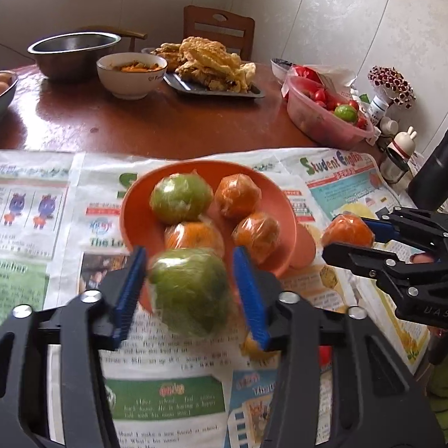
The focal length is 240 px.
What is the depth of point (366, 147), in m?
0.457
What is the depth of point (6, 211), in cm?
18.1
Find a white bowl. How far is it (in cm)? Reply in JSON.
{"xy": [123, 84], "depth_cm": 31.9}
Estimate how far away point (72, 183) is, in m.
0.214
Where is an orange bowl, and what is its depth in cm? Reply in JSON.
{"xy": [140, 228], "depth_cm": 18.5}
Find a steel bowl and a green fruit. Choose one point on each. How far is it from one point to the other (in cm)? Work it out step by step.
Steel bowl: at (67, 58), depth ≈ 31.9 cm
Green fruit: at (181, 196), depth ≈ 18.5 cm
Gap across the image ≈ 30.8 cm
Depth gap = 31.9 - 18.5 = 13.4 cm
Distance = √(gap across the image² + depth gap²) = √(30.8² + 13.4²) = 33.6 cm
